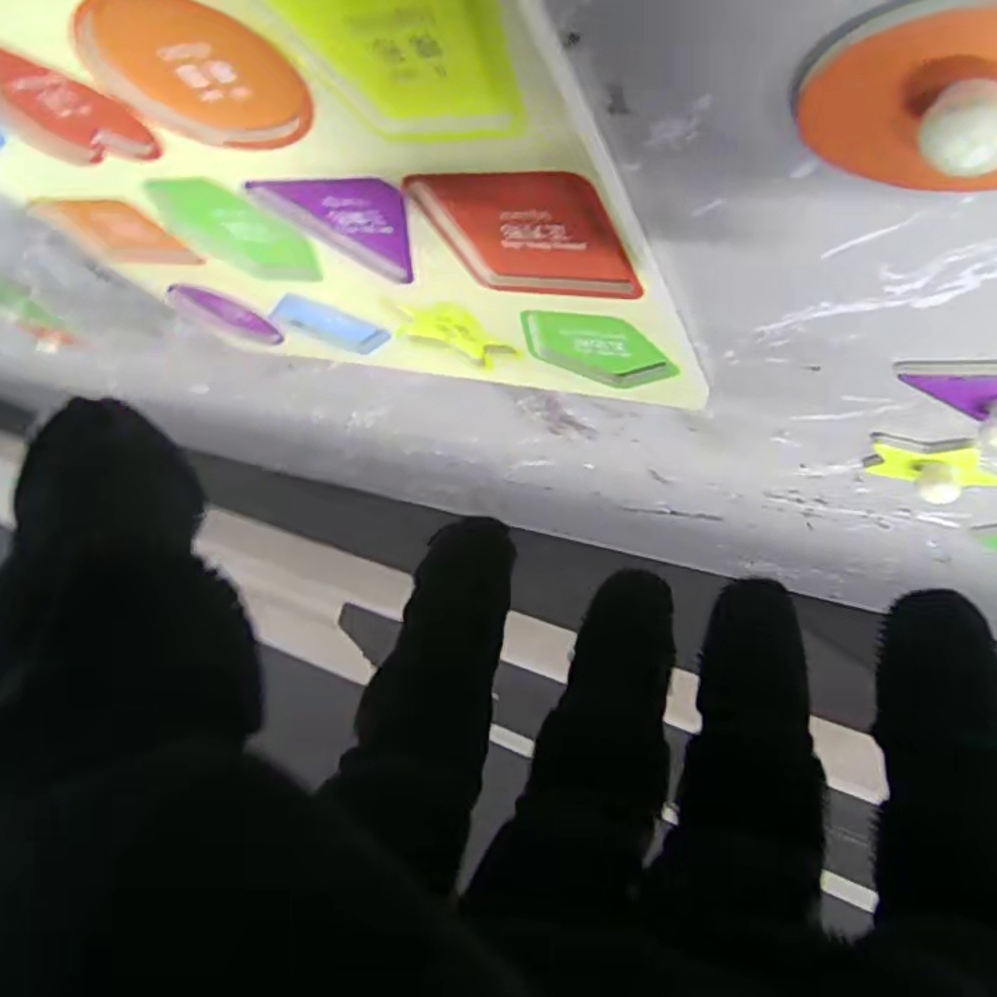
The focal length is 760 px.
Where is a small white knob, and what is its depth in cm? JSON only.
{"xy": [974, 122], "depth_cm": 10.5}
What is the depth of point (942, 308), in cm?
16.0
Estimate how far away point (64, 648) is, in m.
0.06
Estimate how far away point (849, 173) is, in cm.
13.4
